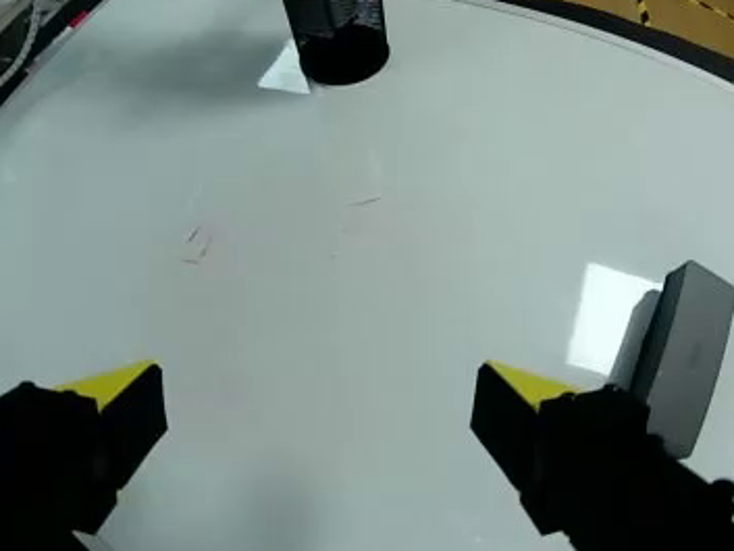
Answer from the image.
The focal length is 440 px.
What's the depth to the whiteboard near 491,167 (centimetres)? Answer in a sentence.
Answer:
Measured from the camera, the whiteboard near 491,167 is 29.8 cm away.
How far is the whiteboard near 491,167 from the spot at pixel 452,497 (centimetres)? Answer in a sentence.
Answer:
The distance of the whiteboard near 491,167 from the spot at pixel 452,497 is about 21.8 cm.
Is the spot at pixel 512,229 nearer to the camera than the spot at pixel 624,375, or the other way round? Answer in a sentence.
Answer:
Of the spot at pixel 624,375 and the spot at pixel 512,229, the one in front from the camera's view is the spot at pixel 624,375.
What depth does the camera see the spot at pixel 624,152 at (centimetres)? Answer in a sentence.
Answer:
From the look of it, the spot at pixel 624,152 is 29.1 cm from the camera.
